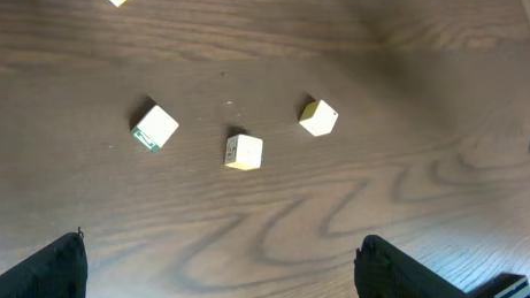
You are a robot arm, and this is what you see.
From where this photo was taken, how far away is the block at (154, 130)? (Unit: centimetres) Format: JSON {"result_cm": 35.7}
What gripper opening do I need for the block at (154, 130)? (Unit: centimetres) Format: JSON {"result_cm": 3.2}
